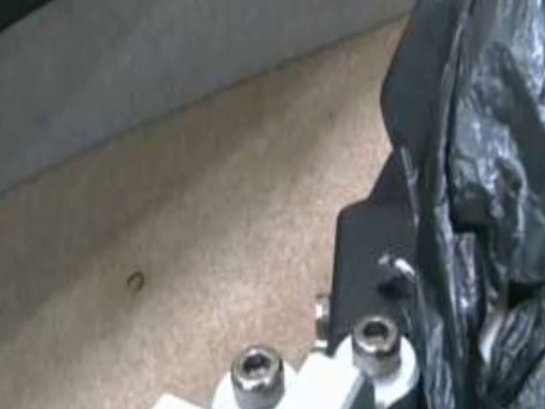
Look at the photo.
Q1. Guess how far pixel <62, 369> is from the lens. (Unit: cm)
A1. Roughly 49.2 centimeters.

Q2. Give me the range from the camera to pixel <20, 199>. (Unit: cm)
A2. 58.5 centimeters or so.

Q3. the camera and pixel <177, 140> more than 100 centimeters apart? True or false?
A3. false

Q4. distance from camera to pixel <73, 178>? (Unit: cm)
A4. That's 58.7 centimeters.

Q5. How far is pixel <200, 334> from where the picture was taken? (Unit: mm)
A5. I'd estimate 480 millimeters.

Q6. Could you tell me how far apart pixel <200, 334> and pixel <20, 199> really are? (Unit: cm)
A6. Close to 22.5 centimeters.

